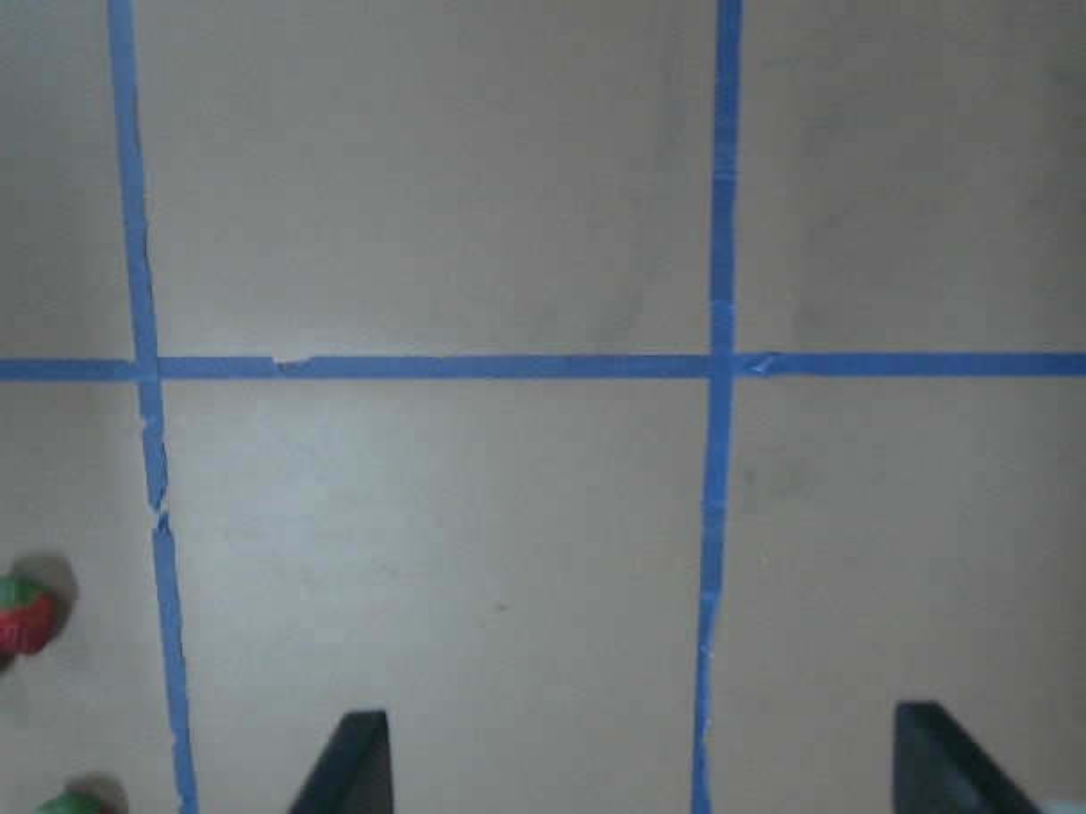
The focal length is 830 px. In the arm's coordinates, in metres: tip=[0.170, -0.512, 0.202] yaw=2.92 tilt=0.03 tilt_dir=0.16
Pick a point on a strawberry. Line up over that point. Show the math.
Strawberry: pixel (25, 602)
Where the gripper would land: (618, 510)
Offset right in the picture ~ -0.255 m
Offset up in the picture ~ -0.031 m
Picture right, in the arm's axes = (cos(yaw), sin(yaw)) = (cos(2.92), sin(2.92)) = (-0.976, 0.220)
Picture up, in the arm's axes = (-sin(yaw), cos(yaw)) = (-0.220, -0.976)
Move = offset right * picture right + offset up * picture up = -0.255 * (-0.976, 0.220) + (-0.031) * (-0.220, -0.976) = (0.256, -0.026) m
Target = tip + move = (0.170, -0.512) + (0.256, -0.026) = (0.426, -0.538) m
Length of the move = sqrt(0.256**2 + (-0.026)**2) = 0.257 m
Lined up before the move (within 0.02 m)? 0.257 >= 0.02, so no
